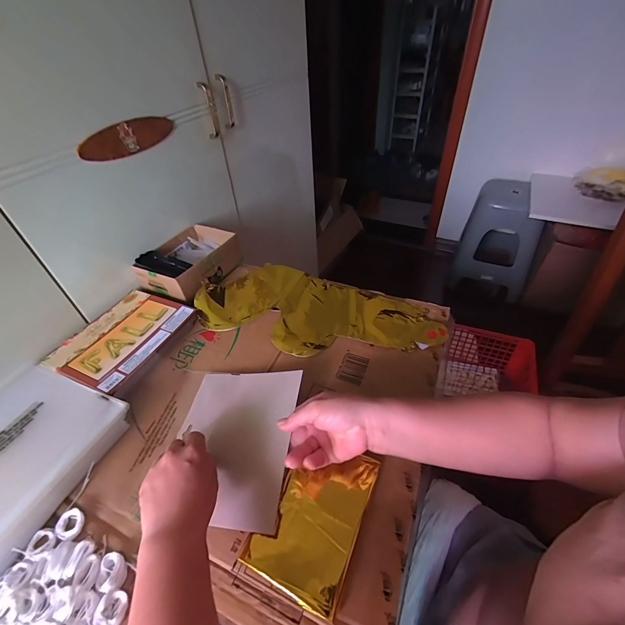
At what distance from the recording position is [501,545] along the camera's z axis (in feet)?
1.406

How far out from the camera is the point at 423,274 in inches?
80.31

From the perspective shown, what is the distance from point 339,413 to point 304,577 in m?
0.159

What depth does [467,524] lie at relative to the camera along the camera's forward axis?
0.501 metres

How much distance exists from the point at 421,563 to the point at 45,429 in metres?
0.572

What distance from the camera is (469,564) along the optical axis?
411mm

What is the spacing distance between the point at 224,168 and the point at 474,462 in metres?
0.802

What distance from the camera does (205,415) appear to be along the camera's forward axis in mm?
445

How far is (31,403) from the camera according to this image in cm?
45.3

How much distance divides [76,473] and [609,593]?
0.495 metres

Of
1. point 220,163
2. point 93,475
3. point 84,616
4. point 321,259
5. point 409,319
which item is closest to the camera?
point 84,616

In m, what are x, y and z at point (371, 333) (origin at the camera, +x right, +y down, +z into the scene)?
(0.103, 0.037, 0.550)

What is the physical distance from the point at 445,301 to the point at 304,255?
1.022 metres

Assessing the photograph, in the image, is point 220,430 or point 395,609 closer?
point 395,609

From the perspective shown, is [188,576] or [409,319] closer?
[188,576]

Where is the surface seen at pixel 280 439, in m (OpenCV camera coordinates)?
(-0.041, 0.164, 0.406)

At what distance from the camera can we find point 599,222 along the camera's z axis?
4.817 ft

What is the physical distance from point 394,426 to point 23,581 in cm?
40.6

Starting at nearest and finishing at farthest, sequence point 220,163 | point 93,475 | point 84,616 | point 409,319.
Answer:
point 84,616
point 93,475
point 409,319
point 220,163

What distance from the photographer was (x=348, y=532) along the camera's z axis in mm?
335

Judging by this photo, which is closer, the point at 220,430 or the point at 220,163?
the point at 220,430

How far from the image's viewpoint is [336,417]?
342mm

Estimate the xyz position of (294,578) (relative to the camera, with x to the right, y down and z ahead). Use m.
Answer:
(-0.017, 0.262, 0.310)
